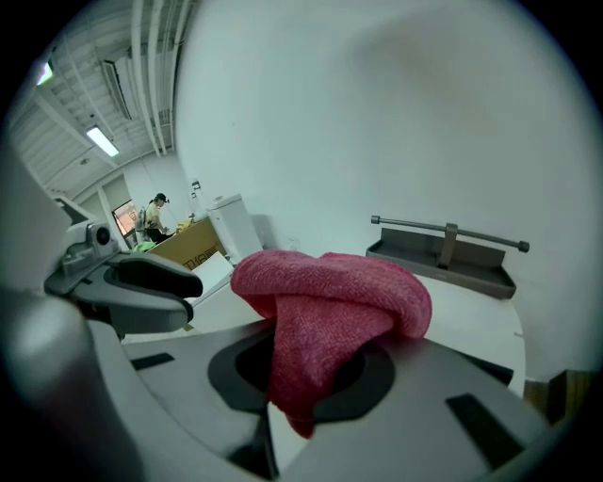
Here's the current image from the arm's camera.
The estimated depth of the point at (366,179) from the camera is 30.0 cm.
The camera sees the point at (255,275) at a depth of 8.7 cm.
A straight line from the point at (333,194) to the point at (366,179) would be 10.6 cm long.
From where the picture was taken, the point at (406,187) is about 24.5 cm away.
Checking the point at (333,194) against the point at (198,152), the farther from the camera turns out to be the point at (198,152).
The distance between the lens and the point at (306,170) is 40.7 cm.
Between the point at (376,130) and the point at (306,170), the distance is 22.8 cm.
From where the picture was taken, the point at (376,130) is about 22.6 cm away.
